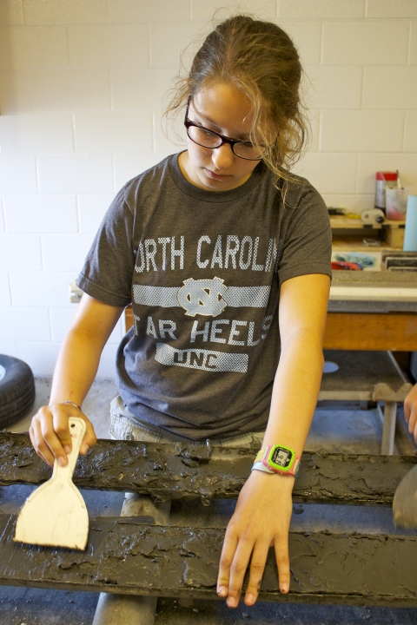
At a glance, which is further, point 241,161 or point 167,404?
point 167,404

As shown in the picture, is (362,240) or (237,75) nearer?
(237,75)

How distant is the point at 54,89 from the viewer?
2695 mm

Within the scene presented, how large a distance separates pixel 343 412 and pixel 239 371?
167cm

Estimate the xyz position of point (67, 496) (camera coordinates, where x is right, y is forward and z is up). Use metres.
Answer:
(-0.24, 0.94, -0.31)

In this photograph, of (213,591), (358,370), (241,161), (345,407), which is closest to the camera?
(213,591)

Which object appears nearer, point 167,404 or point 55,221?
point 167,404

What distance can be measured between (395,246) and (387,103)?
27.0 inches

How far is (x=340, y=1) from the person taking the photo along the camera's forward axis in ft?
8.23

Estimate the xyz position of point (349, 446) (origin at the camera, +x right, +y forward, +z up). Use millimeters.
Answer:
(627, 2492, -596)

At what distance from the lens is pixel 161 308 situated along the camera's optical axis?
127 cm

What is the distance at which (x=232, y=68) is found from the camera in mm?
1012

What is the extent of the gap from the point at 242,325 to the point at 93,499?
51 cm

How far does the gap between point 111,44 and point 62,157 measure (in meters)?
0.58

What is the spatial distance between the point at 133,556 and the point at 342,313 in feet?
4.32

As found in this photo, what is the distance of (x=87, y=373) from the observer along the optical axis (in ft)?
3.96

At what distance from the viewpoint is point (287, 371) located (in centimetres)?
109

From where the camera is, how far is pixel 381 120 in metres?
2.67

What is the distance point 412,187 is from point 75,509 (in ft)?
7.81

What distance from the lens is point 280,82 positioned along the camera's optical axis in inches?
41.1

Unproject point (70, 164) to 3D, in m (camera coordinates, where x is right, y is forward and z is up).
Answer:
(-0.69, 2.80, 0.74)

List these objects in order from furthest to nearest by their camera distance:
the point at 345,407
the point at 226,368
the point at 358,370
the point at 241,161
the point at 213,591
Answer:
the point at 345,407, the point at 358,370, the point at 226,368, the point at 241,161, the point at 213,591

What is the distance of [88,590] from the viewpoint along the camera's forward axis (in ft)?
2.90
